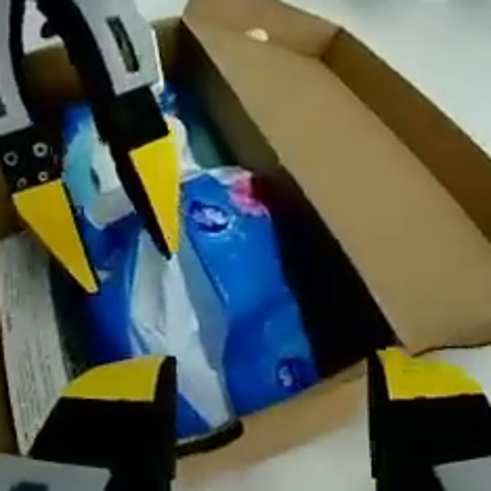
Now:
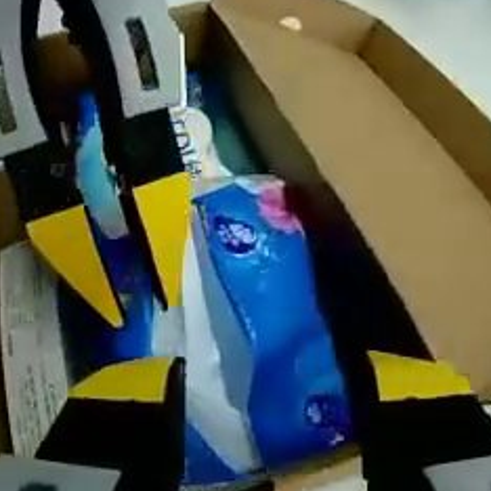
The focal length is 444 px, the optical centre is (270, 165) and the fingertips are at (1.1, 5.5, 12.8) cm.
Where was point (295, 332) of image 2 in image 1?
[264, 298]
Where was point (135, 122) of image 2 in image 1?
[123, 99]
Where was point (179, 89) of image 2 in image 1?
[158, 78]
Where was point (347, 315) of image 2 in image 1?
[311, 287]
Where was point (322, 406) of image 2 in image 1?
[292, 369]
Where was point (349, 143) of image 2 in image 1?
[312, 139]
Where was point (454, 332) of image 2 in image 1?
[407, 299]
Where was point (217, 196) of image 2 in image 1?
[192, 184]
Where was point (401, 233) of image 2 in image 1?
[360, 216]
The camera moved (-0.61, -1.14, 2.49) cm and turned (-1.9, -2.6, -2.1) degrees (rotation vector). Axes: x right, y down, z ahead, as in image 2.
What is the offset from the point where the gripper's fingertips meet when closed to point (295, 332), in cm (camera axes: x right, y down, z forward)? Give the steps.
Same point in image 1: (264, 298)
Lens distortion: small
Without the rotation = (264, 298) rotated by (1.9, 2.6, 2.1) degrees = (280, 282)
Parallax in y = 282 − 332 = -50 px
Pixels from centre = 282 − 165 = 117 px
Depth = (focal length × move down − pixels from centre × move ahead) ÷ parallax = (444 × (-1.14) − 117 × 2.49) ÷ (-50) = (-506.16 − 291.33) ÷ (-50) = -797.49 ÷ (-50) = 15.9 cm
Right of the camera ≈ 0.9 cm
Down from the camera ≈ 6.3 cm
From the fingertips = (right, down, depth) − fingertips = (0.9, 6.3, 15.9) − (1.1, 5.5, 12.8) = (-0.2, 0.8, 3.1) cm
Between the fingers? no
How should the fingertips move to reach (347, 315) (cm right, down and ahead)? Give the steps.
Same point in image 1: (311, 287)
Lens distortion: too large to triangulate
Depth by eye ≈ 17.0 cm
Right of the camera ≈ 3.1 cm
Down from the camera ≈ 6.1 cm
From the fingertips = (right, down, depth) − fingertips = (3.1, 6.1, 17.0) − (1.1, 5.5, 12.8) = (2.0, 0.6, 4.2) cm
Between the fingers? no
